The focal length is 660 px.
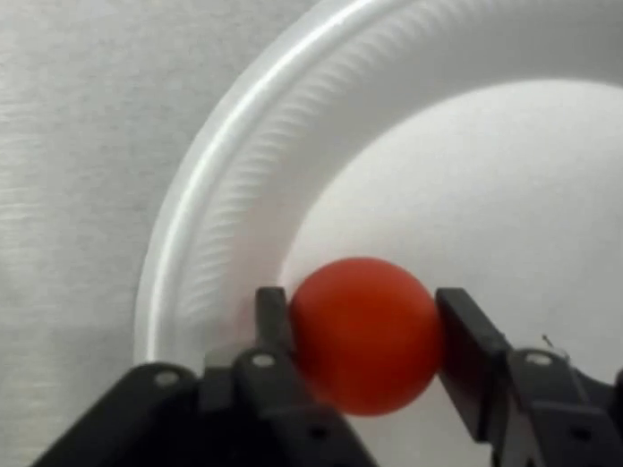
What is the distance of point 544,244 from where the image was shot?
195mm

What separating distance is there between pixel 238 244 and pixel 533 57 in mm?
92

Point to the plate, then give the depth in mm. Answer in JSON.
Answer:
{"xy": [601, 217], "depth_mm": 195}

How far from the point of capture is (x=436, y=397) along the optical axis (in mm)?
203

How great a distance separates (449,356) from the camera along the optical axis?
0.529ft

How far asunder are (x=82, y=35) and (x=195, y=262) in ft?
0.24

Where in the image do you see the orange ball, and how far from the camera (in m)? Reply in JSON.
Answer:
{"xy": [365, 338], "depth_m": 0.152}

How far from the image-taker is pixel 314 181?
0.599 ft

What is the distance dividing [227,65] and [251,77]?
0.03 meters

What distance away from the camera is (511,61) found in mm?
182

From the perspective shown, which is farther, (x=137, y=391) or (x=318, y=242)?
(x=318, y=242)

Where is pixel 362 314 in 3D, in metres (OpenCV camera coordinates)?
(0.011, 0.019, 0.154)

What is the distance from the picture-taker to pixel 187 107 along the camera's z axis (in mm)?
184

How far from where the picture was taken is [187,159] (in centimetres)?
16.3

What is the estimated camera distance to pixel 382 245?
19.2 centimetres

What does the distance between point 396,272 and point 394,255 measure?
2.9 centimetres

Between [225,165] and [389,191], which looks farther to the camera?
[389,191]

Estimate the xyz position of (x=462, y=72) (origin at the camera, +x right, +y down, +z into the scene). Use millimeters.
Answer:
(40, -43, 182)
